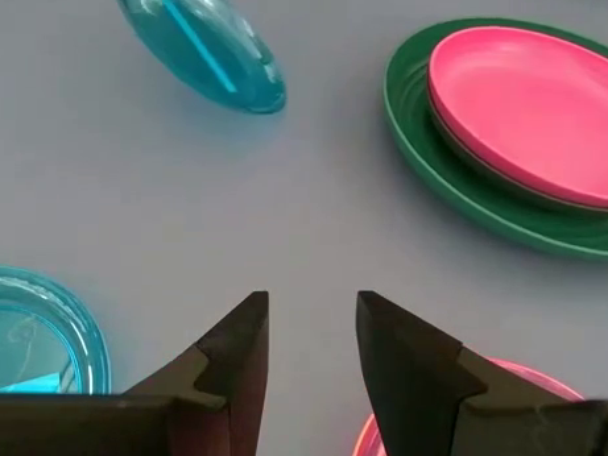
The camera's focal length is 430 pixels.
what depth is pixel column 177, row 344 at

Roughly 0.225 m.

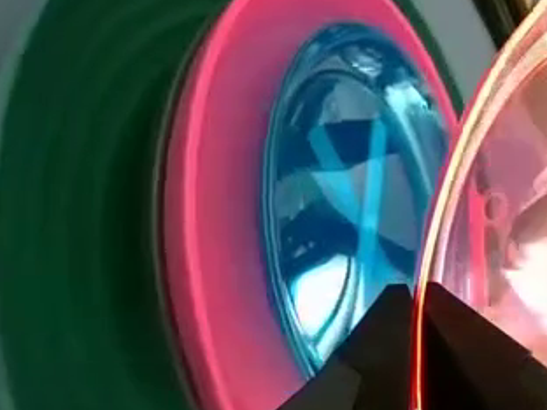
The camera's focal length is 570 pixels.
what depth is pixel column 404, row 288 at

Roughly 0.101 m.

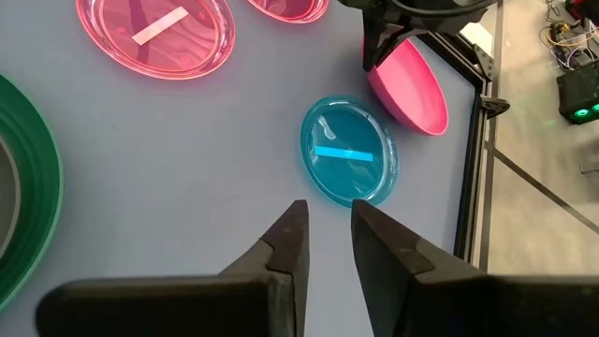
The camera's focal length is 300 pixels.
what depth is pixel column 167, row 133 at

Roughly 0.315 m.

